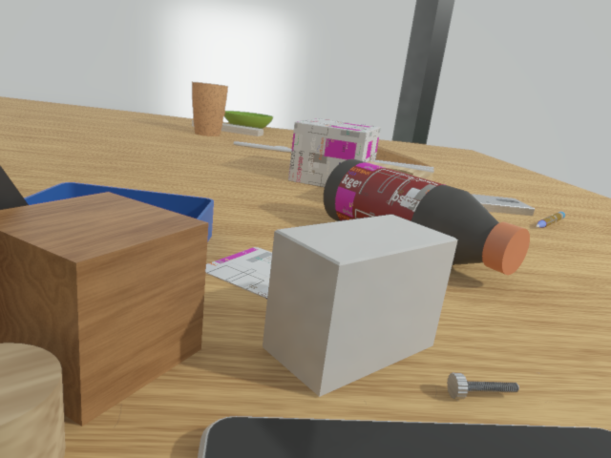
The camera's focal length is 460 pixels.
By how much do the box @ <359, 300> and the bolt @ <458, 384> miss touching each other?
2.1 centimeters
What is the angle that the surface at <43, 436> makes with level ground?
90 deg
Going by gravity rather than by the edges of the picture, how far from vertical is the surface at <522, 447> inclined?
90 deg
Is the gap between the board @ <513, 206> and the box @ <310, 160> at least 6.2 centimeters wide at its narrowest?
yes
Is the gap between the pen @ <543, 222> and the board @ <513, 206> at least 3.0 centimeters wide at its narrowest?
no
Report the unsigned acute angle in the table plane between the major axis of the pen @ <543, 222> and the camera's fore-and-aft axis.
41 deg
